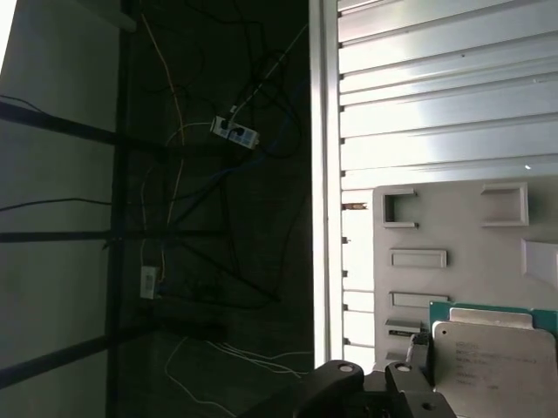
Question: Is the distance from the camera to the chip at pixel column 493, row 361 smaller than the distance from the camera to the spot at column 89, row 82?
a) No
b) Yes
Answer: b

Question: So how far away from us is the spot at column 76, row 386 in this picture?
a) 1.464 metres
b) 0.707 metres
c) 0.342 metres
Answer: a

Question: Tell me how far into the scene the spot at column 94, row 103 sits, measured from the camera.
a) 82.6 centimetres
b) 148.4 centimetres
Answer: b

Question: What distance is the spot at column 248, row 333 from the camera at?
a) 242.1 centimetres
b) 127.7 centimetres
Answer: b

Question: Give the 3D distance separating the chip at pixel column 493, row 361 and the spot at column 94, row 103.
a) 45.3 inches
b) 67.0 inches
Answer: b

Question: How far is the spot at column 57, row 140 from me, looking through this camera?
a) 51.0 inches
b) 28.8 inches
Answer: a

